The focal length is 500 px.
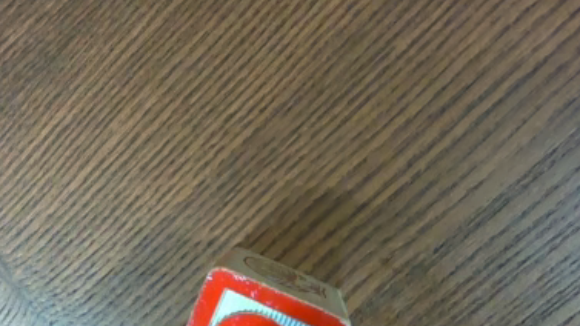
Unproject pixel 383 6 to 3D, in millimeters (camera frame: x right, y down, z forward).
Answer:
(22, -37, 127)

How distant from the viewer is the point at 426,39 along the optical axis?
12.6 centimetres

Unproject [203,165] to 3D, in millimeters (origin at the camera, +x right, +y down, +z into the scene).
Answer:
(-22, 1, 126)

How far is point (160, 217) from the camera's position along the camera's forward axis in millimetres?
126

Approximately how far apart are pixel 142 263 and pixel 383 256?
6.2 cm

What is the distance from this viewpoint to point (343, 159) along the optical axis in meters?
0.126

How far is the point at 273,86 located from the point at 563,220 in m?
0.077

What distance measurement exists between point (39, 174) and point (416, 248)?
0.099m

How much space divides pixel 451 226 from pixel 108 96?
3.64 inches

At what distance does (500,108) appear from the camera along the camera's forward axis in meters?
0.125

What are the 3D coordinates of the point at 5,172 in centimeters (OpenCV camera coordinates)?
(-7.7, 0.3, 12.8)

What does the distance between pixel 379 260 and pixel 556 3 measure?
0.240ft

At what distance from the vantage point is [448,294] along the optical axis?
12.4 cm

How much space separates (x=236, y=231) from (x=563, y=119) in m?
0.083

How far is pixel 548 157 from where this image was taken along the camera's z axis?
12.5cm

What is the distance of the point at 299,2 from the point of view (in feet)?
0.418

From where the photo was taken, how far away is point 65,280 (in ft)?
0.414

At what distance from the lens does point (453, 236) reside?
12.5 centimetres
